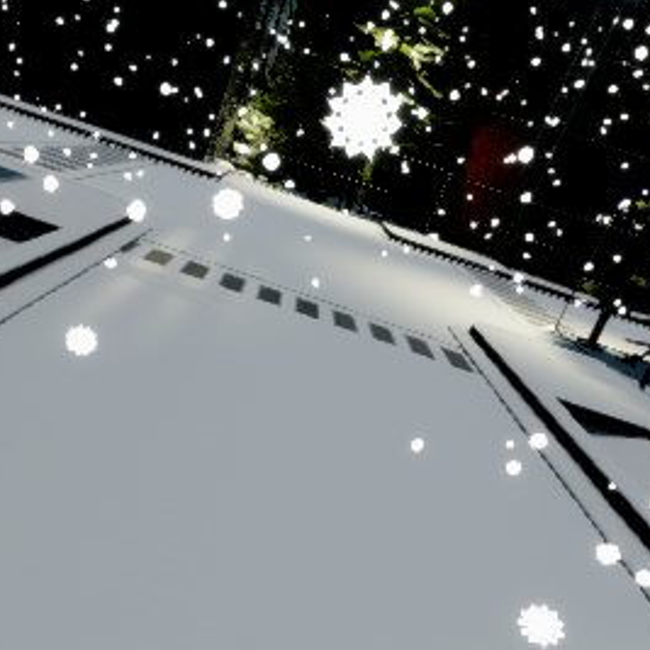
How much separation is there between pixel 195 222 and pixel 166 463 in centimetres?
1410

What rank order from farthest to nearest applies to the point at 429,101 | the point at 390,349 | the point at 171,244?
1. the point at 429,101
2. the point at 171,244
3. the point at 390,349

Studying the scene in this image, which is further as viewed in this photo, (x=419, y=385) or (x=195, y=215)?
(x=195, y=215)

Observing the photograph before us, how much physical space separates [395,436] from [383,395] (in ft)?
5.01

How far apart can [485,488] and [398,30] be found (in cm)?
3375

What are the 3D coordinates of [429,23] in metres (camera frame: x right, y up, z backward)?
(4.13, 12.93, -38.14)

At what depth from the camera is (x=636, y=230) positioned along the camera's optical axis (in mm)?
39106

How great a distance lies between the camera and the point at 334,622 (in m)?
4.81

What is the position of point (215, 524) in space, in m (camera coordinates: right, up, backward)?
(-0.79, -1.44, -5.42)

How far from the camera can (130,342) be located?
28.7 feet

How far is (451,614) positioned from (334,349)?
6.70 metres

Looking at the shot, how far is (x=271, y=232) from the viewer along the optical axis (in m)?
22.8

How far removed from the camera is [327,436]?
8.12 metres

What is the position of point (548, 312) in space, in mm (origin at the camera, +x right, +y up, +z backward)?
(6981, 173, -27436)

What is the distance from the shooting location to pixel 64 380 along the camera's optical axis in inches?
272

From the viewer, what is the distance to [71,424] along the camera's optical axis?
6094 mm

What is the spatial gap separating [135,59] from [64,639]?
34.7 m

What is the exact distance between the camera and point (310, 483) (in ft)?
22.3

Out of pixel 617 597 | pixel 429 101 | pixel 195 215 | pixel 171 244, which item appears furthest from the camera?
pixel 429 101

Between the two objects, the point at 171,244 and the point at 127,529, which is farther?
the point at 171,244

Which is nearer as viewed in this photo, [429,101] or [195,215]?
[195,215]

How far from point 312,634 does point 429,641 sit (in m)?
0.90

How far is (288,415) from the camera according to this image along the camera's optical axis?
833 cm
